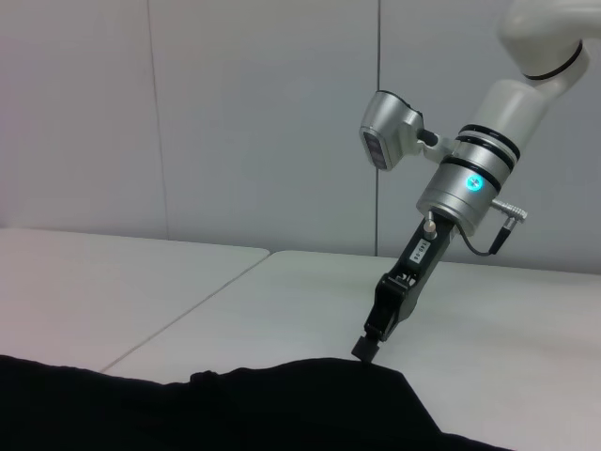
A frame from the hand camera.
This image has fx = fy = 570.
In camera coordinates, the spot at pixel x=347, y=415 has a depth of four hundred fifty-four millimetres.
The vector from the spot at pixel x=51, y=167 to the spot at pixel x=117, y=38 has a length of two hundred seventy-eight millimetres.
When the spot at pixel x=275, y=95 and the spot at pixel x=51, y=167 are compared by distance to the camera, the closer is the spot at pixel x=275, y=95.
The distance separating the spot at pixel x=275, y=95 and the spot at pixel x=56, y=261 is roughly four hundred thirty millimetres.
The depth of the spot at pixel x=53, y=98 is one thousand sixteen millimetres.
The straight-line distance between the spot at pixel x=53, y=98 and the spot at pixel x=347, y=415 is eight hundred twenty-one millimetres.
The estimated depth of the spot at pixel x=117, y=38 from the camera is nine hundred forty-eight millimetres.
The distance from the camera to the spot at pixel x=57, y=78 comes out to one thousand three millimetres.
